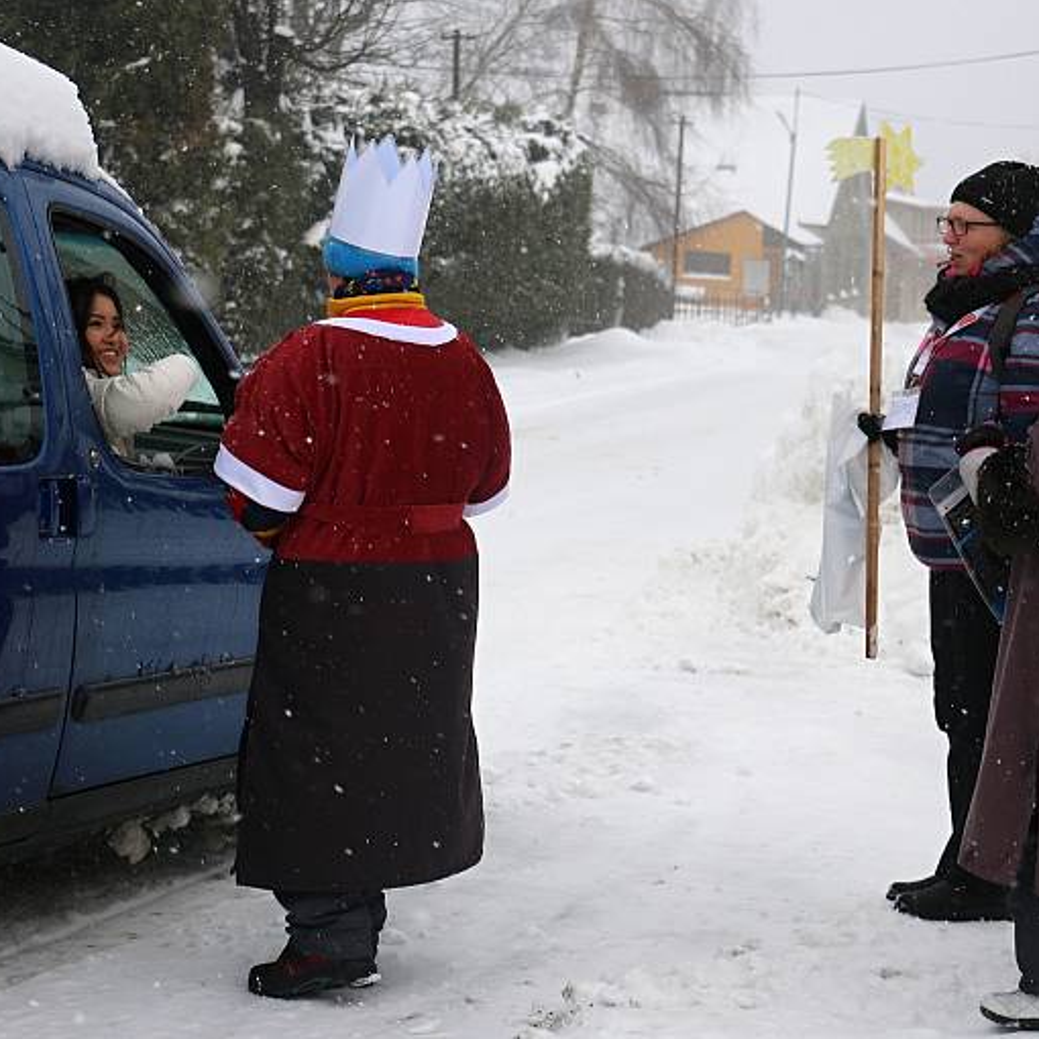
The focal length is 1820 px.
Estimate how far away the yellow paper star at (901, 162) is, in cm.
910.9
